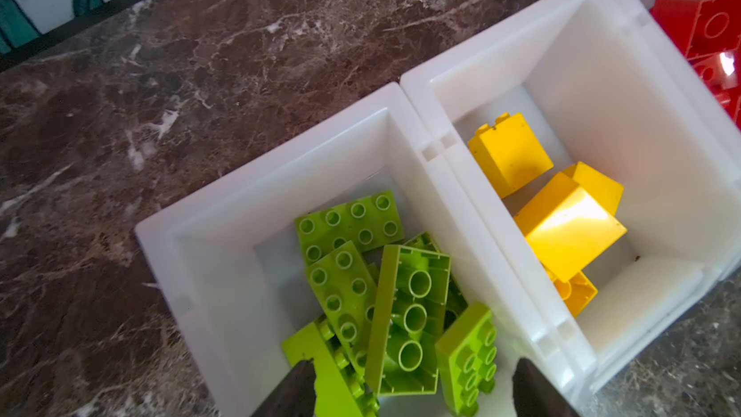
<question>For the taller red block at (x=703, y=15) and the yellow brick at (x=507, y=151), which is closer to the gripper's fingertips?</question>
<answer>yellow brick</answer>
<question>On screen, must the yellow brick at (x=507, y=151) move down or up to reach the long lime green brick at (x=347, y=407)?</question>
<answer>down</answer>
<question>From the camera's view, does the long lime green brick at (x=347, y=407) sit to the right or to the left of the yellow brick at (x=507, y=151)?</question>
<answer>left</answer>
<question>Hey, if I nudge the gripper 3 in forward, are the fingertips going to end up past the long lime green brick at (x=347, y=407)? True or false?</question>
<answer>True</answer>
